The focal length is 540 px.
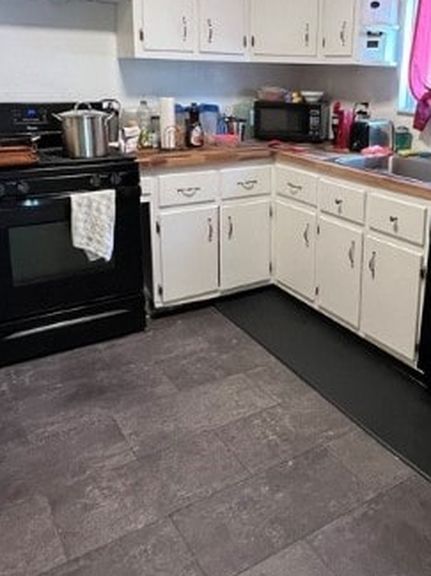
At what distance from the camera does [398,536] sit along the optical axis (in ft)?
5.74

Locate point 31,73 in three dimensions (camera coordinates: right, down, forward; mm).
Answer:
(-987, -1205, 2987)

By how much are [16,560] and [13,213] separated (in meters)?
1.39

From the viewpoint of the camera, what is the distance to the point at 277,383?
2.53 m

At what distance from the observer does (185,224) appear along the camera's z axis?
9.87 feet

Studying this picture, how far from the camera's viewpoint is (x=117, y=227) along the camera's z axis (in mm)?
2818

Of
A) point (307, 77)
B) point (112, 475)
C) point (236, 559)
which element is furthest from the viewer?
point (307, 77)

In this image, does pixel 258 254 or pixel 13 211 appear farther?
pixel 258 254

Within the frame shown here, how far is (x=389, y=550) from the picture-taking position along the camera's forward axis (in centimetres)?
171

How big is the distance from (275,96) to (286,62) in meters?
0.25

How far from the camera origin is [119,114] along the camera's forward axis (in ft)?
10.0

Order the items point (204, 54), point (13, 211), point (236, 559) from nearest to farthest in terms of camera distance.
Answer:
point (236, 559), point (13, 211), point (204, 54)

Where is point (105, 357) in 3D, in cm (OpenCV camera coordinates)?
(-50, 30, 284)

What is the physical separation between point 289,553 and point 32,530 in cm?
79

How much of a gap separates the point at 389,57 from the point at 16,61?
2074 millimetres

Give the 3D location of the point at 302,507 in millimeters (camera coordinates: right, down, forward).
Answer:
(304, 689, 1880)

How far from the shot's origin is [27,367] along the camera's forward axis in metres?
2.78

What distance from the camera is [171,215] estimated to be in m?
2.96

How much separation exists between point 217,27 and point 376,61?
96 centimetres

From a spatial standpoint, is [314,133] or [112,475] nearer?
[112,475]

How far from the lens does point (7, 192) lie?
8.28 feet

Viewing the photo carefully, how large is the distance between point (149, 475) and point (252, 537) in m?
0.45
